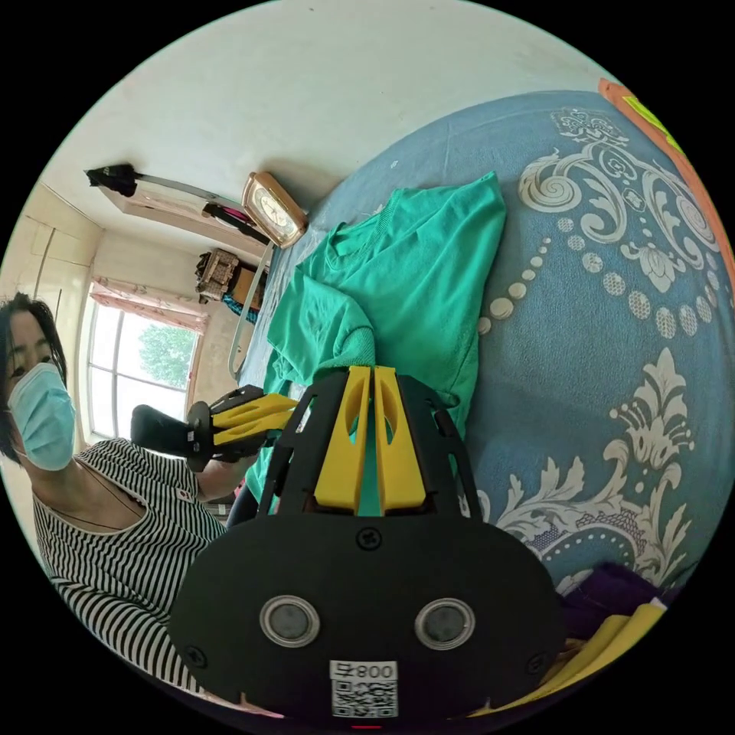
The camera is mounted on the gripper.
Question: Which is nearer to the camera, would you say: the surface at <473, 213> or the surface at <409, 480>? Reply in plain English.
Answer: It looks like the surface at <409, 480> is nearer.

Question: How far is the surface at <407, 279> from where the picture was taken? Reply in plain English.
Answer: Estimated at 23.3 centimetres.

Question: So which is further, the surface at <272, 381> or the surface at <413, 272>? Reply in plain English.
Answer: It's the surface at <272, 381>.

